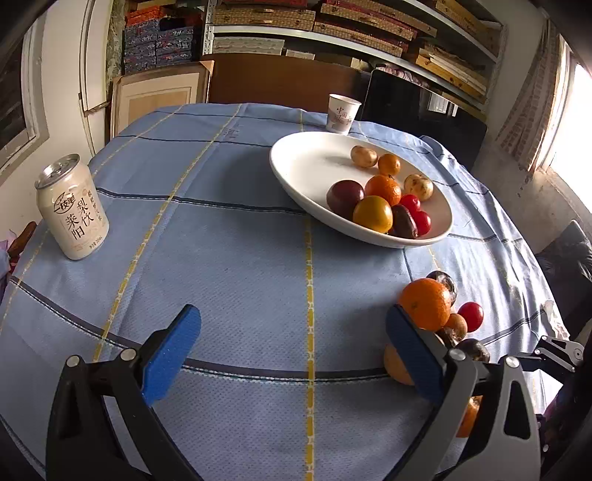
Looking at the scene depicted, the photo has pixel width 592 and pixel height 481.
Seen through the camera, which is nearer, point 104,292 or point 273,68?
point 104,292

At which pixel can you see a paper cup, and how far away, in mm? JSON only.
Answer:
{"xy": [342, 113], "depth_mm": 421}

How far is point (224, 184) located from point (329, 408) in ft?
0.839

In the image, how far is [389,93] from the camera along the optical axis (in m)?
0.975

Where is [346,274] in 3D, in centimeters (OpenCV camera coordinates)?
(4.8, 2.7, 20.2)

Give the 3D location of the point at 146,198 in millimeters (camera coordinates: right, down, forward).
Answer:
(-174, -54, 226)

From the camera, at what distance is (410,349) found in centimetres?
8.1

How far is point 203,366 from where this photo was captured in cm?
12.8

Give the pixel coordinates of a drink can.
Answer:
(72, 207)

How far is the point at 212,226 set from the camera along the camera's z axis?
21.5 centimetres

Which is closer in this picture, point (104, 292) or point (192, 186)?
point (104, 292)

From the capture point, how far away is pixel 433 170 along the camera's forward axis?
44.9cm

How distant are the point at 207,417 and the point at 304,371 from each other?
7.3cm

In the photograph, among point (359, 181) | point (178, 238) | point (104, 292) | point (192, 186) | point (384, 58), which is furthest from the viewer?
point (384, 58)

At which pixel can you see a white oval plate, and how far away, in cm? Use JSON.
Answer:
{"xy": [307, 163], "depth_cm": 31.5}

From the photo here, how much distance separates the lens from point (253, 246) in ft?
0.677

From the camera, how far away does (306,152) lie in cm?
32.6

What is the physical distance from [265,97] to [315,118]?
2.528 ft

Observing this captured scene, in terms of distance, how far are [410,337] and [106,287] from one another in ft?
0.728

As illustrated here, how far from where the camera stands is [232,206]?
0.780 feet
